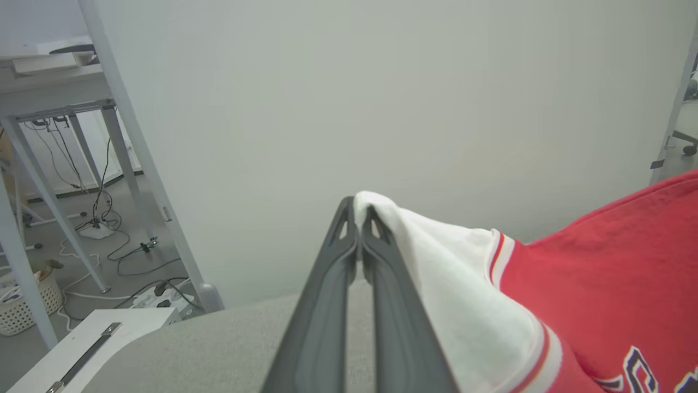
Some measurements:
How far from the camera would you say the surface at (193, 33) is?
Answer: 0.441 metres.
Tell which is farther away: the surface at (140, 85) or the surface at (113, 234).
Answer: The surface at (113, 234).
How far is the pale wall at (381, 98) from where the picture was taken? If it isn't there, say not visible.
Answer: 0.514 metres.
